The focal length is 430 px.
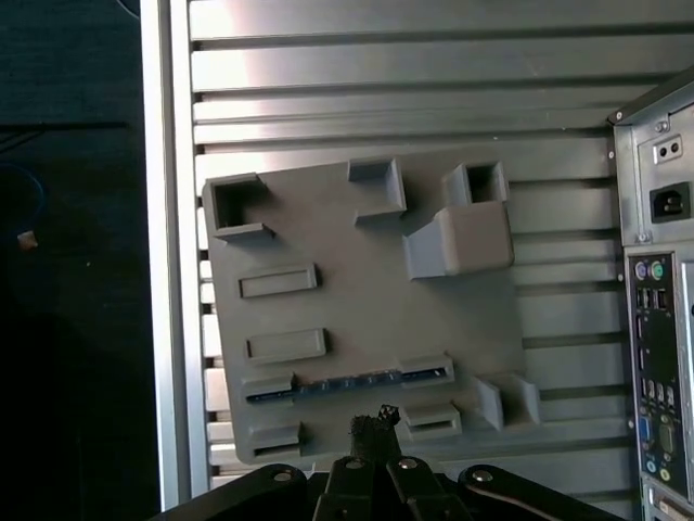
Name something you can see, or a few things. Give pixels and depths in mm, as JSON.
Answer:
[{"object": "grey tray", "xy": [358, 293], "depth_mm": 312}]

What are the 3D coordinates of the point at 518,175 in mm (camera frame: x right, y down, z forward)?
(132, -69, 325)

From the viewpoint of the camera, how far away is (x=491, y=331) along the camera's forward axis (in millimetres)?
315

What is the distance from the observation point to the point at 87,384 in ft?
3.56

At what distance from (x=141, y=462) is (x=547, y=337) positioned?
1100mm

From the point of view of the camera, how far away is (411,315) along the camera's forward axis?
0.31 m

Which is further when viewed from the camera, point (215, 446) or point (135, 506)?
point (135, 506)

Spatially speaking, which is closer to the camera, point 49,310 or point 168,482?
point 168,482

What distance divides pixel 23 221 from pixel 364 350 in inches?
46.62

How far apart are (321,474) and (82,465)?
49.06 inches

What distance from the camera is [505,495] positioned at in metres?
0.10

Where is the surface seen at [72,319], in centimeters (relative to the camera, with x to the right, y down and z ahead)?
(-70.2, 13.7, 109.4)

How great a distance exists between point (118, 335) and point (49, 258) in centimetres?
27.5

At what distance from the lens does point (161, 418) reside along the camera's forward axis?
31.3 cm

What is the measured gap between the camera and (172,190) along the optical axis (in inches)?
12.63

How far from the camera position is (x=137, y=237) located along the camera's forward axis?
1099 mm

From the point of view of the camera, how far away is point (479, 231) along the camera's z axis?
0.18m

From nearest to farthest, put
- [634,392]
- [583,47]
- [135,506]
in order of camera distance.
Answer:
[634,392] < [583,47] < [135,506]
